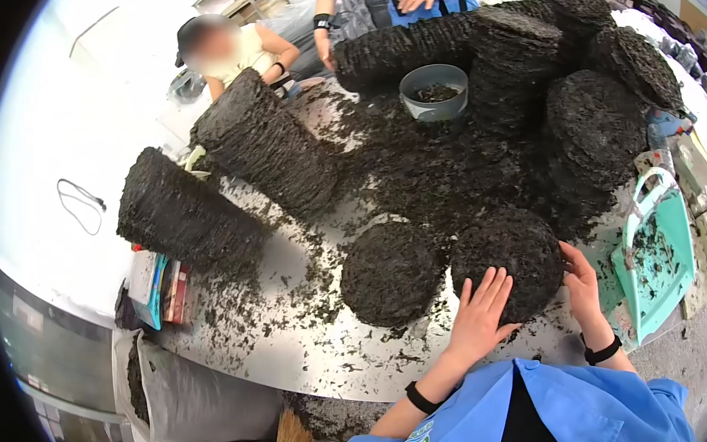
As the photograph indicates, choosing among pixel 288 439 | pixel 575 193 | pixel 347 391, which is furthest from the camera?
pixel 288 439

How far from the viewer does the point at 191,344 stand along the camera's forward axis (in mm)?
761

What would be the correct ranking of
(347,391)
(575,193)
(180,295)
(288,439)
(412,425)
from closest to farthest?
(412,425), (575,193), (347,391), (180,295), (288,439)

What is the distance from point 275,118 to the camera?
1.641 ft

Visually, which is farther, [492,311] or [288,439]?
[288,439]

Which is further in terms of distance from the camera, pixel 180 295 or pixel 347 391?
pixel 180 295

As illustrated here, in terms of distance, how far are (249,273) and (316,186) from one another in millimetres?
349

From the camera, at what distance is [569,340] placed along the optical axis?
0.332 metres

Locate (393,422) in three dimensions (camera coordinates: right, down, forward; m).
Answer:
(0.053, 0.313, 0.311)

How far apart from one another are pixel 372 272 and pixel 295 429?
4.072 ft

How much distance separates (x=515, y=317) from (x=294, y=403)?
4.589 feet

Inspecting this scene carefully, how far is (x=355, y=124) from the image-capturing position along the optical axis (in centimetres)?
82.1

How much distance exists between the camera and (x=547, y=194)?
0.448 metres

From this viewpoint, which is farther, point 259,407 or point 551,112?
point 259,407

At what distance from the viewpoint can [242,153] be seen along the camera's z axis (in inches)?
19.32

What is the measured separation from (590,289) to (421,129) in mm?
567

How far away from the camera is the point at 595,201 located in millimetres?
349

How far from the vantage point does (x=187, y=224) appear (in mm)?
600

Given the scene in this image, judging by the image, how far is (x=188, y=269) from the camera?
914mm

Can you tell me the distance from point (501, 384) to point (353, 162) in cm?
64.9

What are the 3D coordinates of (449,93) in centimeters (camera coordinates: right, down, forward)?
(29.7, -40.9, 71.7)

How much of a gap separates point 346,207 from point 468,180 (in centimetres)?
32.0

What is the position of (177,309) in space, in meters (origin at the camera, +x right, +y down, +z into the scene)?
(-0.729, 0.358, 0.841)
